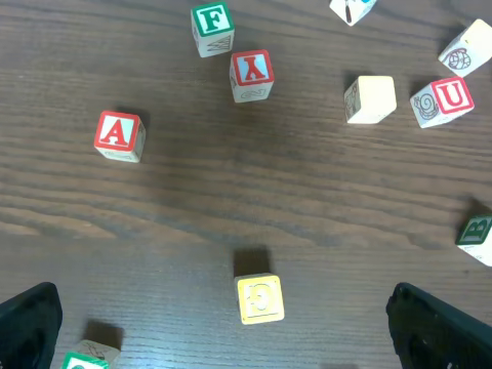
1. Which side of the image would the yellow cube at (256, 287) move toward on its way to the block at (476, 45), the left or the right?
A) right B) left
A
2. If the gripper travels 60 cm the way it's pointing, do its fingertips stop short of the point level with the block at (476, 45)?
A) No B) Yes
A
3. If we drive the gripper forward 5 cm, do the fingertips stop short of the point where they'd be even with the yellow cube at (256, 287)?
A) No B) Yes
B
